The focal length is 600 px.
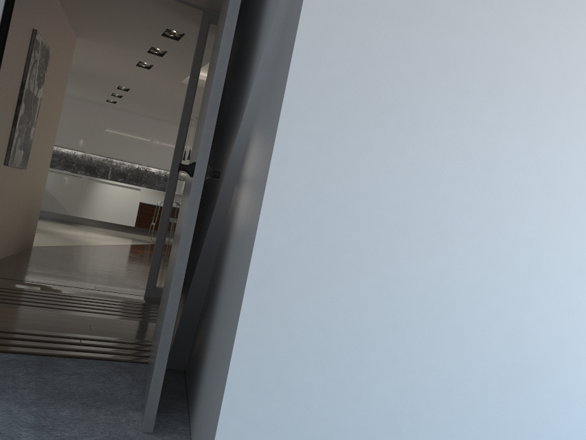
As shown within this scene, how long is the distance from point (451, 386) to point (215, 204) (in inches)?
48.3

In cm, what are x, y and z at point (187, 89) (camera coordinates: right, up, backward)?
(-89, 111, -526)

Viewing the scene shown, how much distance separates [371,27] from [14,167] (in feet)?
15.5

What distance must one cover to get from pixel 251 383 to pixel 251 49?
4.41ft

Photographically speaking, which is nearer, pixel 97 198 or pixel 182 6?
pixel 182 6

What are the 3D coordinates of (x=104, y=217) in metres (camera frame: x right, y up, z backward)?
(-3.87, 0.05, -12.88)

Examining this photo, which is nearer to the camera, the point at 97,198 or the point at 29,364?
the point at 29,364

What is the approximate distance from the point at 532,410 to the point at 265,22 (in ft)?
5.37

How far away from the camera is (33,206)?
22.6ft

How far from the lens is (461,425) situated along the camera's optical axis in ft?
6.06

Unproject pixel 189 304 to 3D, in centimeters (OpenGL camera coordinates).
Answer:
(-48, -39, -287)

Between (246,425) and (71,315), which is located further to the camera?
(71,315)

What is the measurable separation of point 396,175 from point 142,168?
495 inches

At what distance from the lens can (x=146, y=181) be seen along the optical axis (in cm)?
1380

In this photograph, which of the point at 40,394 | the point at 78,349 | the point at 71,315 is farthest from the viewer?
the point at 71,315

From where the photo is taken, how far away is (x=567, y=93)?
1.89 meters

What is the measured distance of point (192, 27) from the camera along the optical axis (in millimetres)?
5901

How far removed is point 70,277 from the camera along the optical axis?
5.54 meters

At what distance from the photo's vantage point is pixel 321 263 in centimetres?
173

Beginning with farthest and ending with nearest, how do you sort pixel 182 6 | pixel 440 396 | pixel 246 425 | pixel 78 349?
pixel 182 6 > pixel 78 349 > pixel 440 396 > pixel 246 425

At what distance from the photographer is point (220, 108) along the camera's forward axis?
9.90ft

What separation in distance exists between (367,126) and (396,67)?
198mm

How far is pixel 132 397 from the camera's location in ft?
8.51
